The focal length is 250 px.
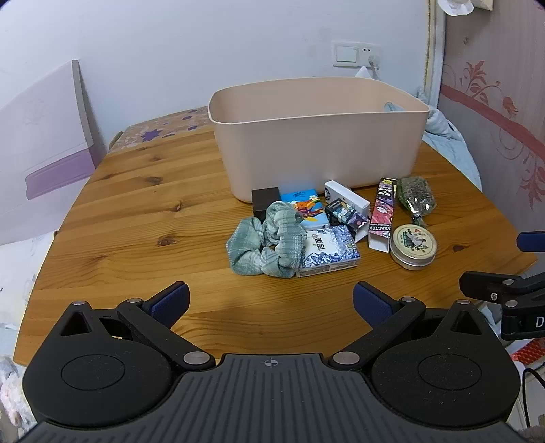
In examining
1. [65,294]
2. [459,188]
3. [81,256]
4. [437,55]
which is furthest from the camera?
[437,55]

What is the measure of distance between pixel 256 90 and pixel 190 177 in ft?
0.613

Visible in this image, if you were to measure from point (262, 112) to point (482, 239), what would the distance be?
0.407m

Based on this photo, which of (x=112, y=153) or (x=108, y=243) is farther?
(x=112, y=153)

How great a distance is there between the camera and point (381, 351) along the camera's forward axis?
6.4cm

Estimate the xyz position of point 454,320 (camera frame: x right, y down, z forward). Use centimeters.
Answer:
(6.5, 3.4, 6.8)

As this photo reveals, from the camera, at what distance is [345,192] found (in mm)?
290

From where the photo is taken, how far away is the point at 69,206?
2.225 ft

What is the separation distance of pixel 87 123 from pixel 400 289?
34.25 inches

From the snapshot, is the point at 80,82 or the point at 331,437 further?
the point at 80,82

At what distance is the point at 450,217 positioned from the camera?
0.939 ft

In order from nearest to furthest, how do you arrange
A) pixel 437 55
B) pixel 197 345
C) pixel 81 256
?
1. pixel 197 345
2. pixel 81 256
3. pixel 437 55

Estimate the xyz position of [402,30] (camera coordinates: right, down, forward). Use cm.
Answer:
(44.6, -66.0, 58.9)

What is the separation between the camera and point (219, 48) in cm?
59.2

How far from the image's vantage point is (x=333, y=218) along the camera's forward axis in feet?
0.927

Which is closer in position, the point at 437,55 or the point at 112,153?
the point at 112,153

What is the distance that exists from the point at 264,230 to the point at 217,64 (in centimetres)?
61.3

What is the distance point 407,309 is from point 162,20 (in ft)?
2.662

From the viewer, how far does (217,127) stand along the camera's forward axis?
256 mm

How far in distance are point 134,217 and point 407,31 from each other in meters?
0.973

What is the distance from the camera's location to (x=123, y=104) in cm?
63.3

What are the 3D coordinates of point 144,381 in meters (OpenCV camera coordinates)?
(-0.031, 0.038, 0.047)

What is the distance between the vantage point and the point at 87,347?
54 millimetres
